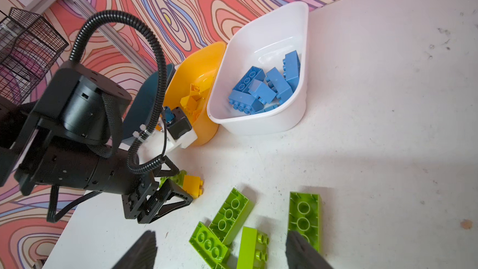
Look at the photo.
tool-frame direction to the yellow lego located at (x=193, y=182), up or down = Down.
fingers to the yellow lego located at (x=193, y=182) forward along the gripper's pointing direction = 193mm.
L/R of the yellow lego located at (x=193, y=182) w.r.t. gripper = Left.
